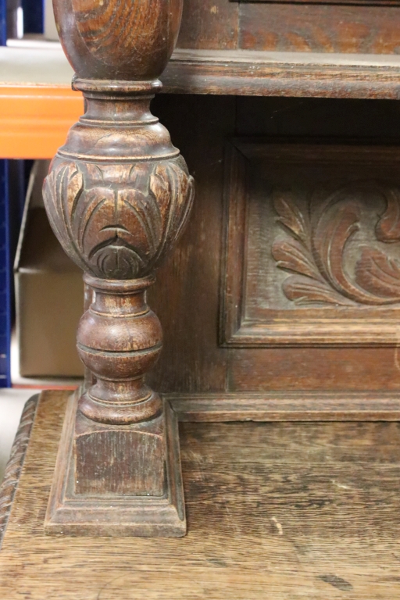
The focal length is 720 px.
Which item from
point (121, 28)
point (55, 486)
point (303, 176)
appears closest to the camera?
point (121, 28)

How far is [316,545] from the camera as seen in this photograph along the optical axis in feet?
2.49

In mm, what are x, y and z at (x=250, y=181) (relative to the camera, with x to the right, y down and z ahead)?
(66, -156, 950)

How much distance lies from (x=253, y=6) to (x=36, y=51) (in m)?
0.73

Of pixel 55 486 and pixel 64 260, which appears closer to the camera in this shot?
pixel 55 486

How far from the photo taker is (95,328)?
728mm

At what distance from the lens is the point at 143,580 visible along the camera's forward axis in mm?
703

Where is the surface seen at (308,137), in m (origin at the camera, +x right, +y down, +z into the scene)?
(0.14, -0.21, 0.93)

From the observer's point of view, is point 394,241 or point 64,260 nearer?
point 394,241

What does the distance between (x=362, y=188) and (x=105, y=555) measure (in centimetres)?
57

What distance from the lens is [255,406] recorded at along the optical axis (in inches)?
39.6

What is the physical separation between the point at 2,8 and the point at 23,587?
1.15 metres

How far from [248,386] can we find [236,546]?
1.00 ft

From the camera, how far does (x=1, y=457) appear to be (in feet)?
4.19

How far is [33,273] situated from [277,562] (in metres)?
0.86

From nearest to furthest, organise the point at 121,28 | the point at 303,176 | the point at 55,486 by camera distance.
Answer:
the point at 121,28 < the point at 55,486 < the point at 303,176

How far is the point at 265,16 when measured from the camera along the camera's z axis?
2.70ft

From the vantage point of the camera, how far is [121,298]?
72cm

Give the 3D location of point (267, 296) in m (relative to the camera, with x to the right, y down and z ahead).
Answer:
(0.09, 0.00, 1.01)

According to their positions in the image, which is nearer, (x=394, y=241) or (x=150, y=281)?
(x=150, y=281)

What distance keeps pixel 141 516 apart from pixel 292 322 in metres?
0.37

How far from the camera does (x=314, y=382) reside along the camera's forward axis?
103cm

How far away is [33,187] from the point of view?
1732 mm
